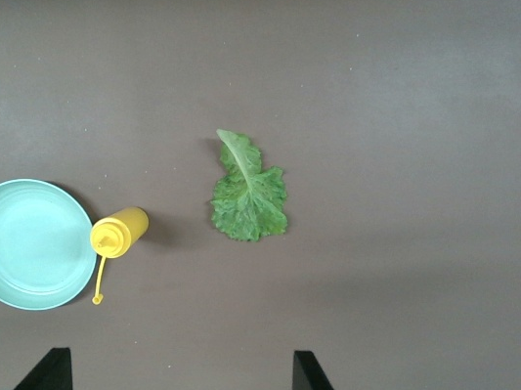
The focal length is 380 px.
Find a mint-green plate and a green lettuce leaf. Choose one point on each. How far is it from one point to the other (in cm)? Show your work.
Mint-green plate: at (28, 251), depth ≈ 57.5 cm
Green lettuce leaf: at (248, 195), depth ≈ 54.4 cm
Difference in the image plane ≈ 34.3 cm
Depth difference = 57.5 − 54.4 = 3.1 cm
Total distance = √(difference in the image plane² + depth difference²) = √(34.3² + 3.1²) = 34.4 cm
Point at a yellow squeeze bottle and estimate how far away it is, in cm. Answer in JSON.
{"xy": [115, 232], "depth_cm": 42.2}
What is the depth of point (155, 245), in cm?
57.9
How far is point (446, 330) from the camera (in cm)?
59.3
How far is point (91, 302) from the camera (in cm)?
59.4
